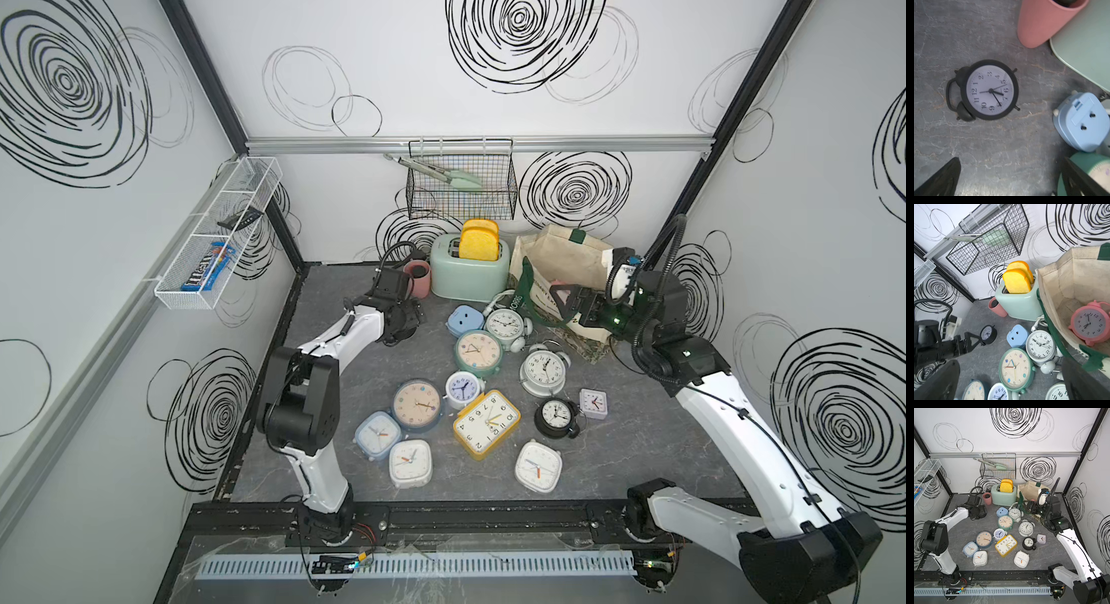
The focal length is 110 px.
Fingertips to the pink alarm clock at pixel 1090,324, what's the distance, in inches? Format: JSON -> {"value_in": 14.2}
